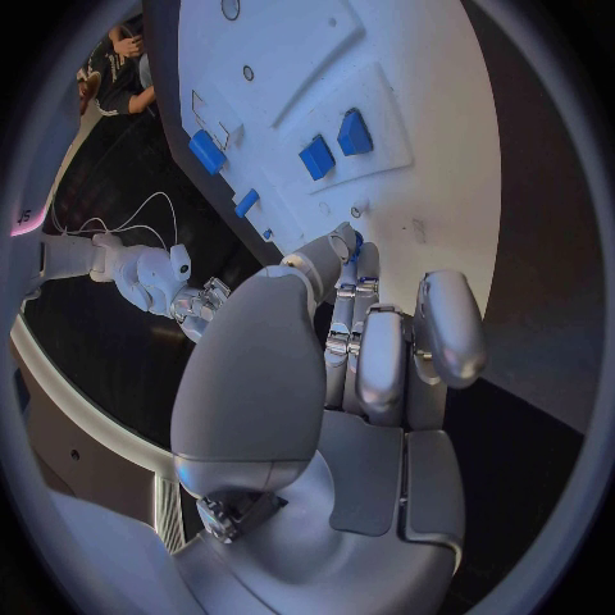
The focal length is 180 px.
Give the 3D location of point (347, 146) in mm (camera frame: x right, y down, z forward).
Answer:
(21, -72, 81)

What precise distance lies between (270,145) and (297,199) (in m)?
0.058

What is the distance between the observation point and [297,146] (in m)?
0.122

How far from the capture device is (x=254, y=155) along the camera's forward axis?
0.177 meters

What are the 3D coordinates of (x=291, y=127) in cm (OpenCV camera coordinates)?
(-1.6, -12.3, 11.7)

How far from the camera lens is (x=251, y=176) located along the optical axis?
0.214 meters

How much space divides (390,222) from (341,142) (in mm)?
70

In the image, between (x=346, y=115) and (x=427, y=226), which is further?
(x=427, y=226)

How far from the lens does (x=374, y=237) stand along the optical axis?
154 millimetres

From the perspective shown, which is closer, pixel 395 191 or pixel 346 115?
pixel 346 115

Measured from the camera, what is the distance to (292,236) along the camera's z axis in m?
0.264

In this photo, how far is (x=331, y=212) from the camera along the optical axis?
0.169 meters

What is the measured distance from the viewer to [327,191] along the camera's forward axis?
15.0 centimetres

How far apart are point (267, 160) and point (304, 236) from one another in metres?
0.099

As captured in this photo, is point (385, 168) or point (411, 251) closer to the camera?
point (385, 168)

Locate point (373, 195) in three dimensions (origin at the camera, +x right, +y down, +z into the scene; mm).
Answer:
(50, -70, 120)

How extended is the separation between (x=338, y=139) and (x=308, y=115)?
0.130 ft

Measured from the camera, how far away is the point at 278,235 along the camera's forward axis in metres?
0.289

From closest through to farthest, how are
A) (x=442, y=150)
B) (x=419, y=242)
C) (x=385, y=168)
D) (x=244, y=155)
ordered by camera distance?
(x=442, y=150)
(x=385, y=168)
(x=419, y=242)
(x=244, y=155)

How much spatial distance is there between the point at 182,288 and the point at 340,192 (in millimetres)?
323

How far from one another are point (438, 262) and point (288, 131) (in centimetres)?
15.6

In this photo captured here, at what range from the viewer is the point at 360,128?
78mm

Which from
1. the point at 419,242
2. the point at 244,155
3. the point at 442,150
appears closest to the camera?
the point at 442,150
